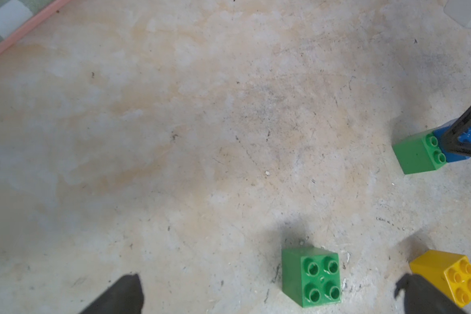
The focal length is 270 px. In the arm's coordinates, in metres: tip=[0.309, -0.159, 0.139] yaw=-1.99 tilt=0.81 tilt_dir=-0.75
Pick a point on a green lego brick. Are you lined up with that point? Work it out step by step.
Green lego brick: at (309, 265)
Spot straight below the gripper: (211, 245)
Error right in the image ≈ 0.063 m
Error up in the image ≈ -0.010 m
Image right, in the arm's axes = (cos(yaw), sin(yaw)) = (cos(-1.99), sin(-1.99)) = (-0.407, -0.913)
Image up, in the arm's axes = (-sin(yaw), cos(yaw)) = (0.913, -0.407)
Move = error right · image right + error up · image up = 0.063 · (-0.407, -0.913) + (-0.010) · (0.913, -0.407) = (-0.035, -0.053) m
Target = tip + move = (0.309, -0.159) + (-0.035, -0.053) = (0.274, -0.212) m
Length of the move = √((-0.035)² + (-0.053)²) = 0.064 m
Lined up (within 0.02 m)? 0.064 ≥ 0.02, so no
